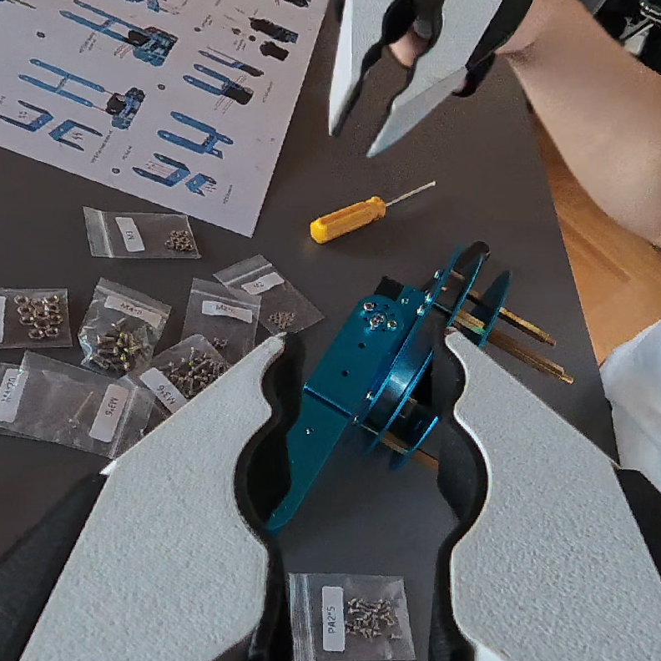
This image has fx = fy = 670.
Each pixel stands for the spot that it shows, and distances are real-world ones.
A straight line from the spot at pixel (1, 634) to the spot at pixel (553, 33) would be 47 centimeters long.
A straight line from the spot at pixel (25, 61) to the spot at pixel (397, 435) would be 37 centimeters long.
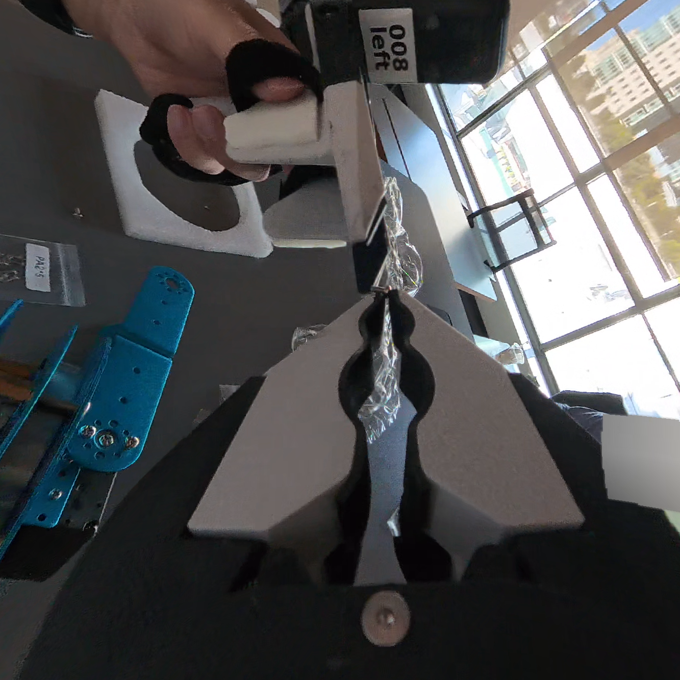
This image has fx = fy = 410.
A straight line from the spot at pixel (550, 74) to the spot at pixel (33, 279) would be 462 centimeters long.
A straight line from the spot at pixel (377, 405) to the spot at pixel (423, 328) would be 30 centimeters long.
